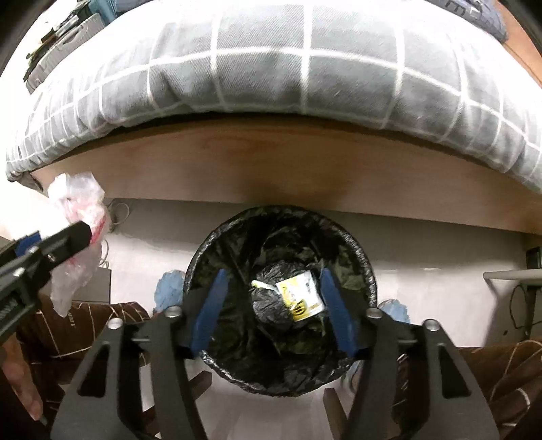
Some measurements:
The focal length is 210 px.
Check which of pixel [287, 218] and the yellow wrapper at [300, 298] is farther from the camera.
The yellow wrapper at [300, 298], by depth.
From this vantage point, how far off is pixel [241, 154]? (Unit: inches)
About 7.5 inches.
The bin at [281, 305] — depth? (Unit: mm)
The depth is 488 millimeters.
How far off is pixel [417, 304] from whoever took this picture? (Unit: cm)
46.0 centimeters.
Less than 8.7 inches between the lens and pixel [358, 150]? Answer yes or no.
Yes
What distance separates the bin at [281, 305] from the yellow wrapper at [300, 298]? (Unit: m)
roughly 0.049 meters
